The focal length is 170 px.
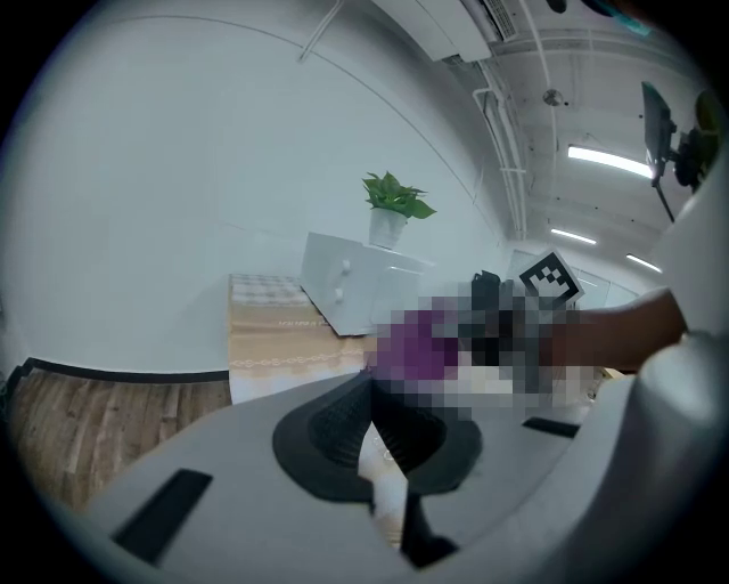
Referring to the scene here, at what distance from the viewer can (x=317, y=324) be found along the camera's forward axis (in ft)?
1.561

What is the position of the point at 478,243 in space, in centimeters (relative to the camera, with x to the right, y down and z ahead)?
(206.8, -83.2, 280.2)

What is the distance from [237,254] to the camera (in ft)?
2.485

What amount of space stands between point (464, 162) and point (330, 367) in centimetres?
267.0

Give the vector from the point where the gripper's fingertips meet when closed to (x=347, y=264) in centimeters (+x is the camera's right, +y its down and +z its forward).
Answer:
(-5.4, -11.2, 29.9)

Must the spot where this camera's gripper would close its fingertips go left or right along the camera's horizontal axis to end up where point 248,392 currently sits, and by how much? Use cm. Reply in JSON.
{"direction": "left", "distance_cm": 19.2}

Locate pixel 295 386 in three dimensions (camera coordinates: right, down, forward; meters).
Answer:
(-0.123, 0.168, 0.260)

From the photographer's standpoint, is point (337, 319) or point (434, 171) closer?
point (337, 319)

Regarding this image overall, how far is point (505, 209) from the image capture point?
3546 mm

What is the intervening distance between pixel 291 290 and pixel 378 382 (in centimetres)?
68.6

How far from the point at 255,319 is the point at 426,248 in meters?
1.766

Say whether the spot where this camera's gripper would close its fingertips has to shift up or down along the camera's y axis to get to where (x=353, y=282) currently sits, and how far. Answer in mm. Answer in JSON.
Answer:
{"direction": "up", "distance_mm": 68}

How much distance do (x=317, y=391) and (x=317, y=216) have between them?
104.2 centimetres

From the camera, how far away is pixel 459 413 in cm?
5.7

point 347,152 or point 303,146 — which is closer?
point 303,146

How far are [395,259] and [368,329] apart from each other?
0.675 feet

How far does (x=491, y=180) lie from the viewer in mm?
2493

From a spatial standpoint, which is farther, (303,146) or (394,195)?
(303,146)

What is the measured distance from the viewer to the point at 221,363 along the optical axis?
0.837 metres

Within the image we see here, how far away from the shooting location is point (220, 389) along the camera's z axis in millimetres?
782

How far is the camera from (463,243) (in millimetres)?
2360

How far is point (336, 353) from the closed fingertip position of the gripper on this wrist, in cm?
30.0

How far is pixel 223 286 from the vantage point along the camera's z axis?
2.479 ft

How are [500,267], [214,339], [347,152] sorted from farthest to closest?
1. [500,267]
2. [347,152]
3. [214,339]

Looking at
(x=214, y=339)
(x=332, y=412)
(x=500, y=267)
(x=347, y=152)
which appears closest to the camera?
(x=332, y=412)

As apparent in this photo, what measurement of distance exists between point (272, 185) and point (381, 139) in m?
0.847

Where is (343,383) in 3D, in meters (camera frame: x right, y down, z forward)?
(-0.013, 0.054, 0.090)
